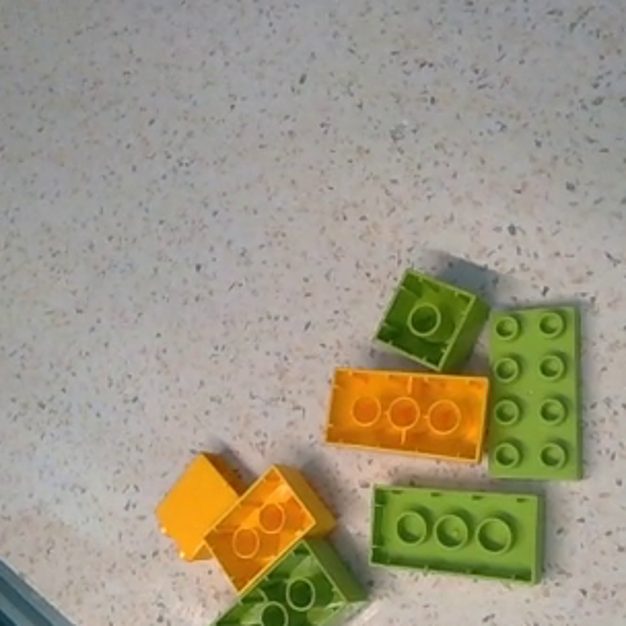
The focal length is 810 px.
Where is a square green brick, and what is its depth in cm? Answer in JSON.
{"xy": [431, 324], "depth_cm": 32.0}
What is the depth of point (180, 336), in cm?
40.6
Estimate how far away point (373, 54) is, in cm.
37.3
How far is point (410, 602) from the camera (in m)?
0.317
